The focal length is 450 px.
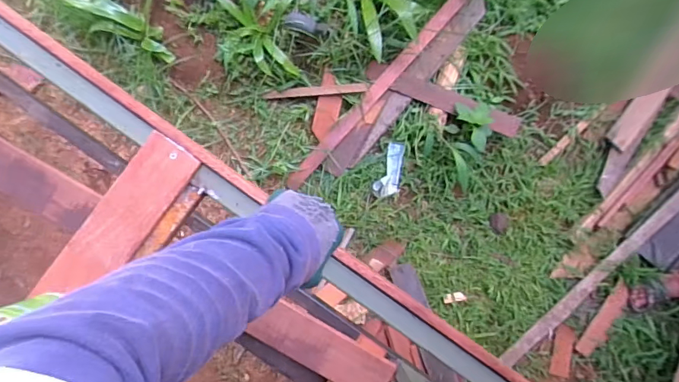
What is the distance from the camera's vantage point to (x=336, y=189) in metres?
1.621

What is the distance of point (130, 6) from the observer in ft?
4.833

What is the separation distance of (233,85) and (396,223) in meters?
0.757

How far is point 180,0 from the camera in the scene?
4.972ft

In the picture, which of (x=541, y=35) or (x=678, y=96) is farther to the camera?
(x=541, y=35)

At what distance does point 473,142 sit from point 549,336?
0.763 meters

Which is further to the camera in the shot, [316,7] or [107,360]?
[316,7]

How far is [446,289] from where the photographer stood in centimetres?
163.6

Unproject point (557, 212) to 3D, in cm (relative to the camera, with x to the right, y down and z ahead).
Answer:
(78.2, 7.8, 162.4)

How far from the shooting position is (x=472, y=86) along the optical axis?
5.157 feet

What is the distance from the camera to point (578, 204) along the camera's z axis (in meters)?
1.599

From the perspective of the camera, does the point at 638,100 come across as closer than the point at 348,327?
No

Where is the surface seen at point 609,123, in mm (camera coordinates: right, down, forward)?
(922, -232, 1541)

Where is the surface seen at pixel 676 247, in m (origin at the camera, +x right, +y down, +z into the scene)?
(1.059, 0.176, 1.420)

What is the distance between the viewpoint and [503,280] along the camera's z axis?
1.659 metres

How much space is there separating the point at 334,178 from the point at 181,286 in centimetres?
133.9

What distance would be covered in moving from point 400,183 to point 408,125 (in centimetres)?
21.2

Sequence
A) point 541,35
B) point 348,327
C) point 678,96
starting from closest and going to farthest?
1. point 348,327
2. point 678,96
3. point 541,35

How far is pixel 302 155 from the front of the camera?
1.635m

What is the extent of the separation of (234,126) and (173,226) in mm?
1143

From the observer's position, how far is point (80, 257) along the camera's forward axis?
502 mm

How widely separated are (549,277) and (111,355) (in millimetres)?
1710

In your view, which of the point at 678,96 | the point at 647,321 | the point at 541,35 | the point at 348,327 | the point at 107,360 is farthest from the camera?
the point at 541,35
